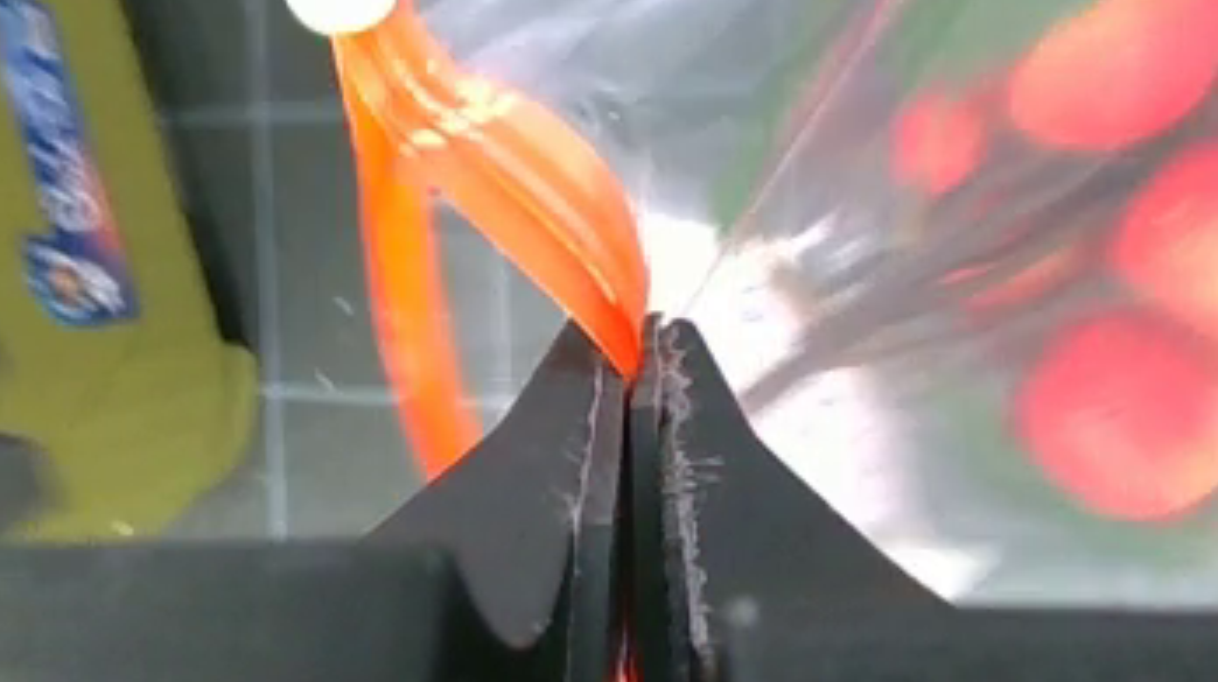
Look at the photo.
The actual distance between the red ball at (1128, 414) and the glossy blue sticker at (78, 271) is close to 33.1 centimetres.
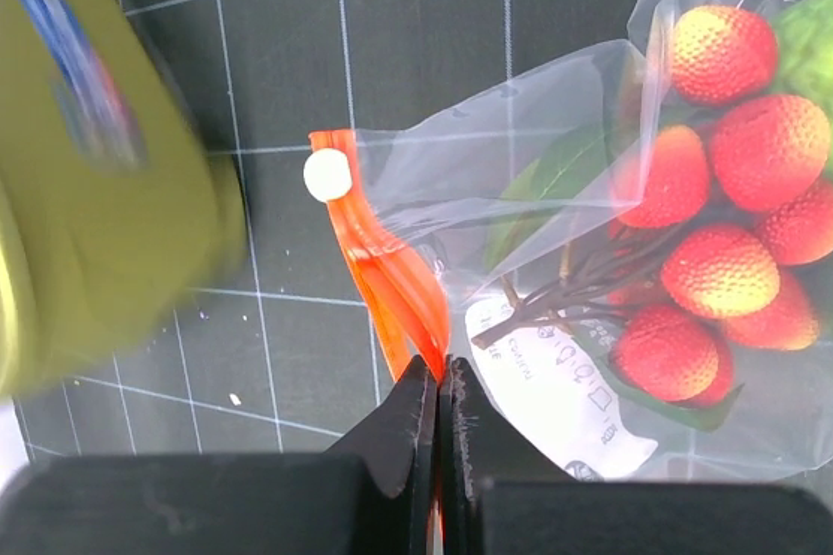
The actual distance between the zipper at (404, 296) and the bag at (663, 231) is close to 20.3 centimetres.
